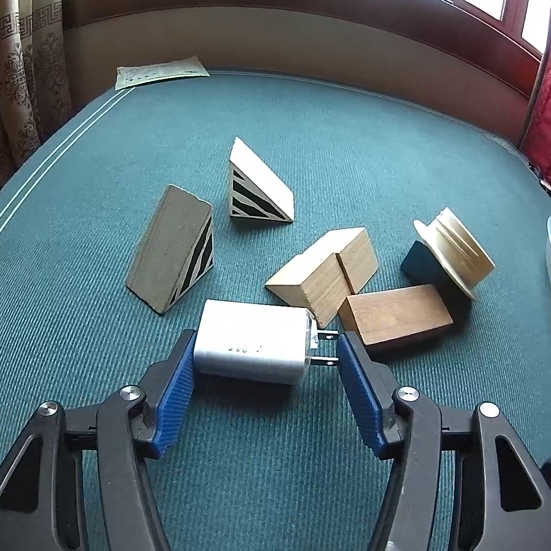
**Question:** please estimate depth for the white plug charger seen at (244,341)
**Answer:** Approx. 10.6 centimeters.

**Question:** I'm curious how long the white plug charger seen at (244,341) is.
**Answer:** Approx. 4.7 centimeters.

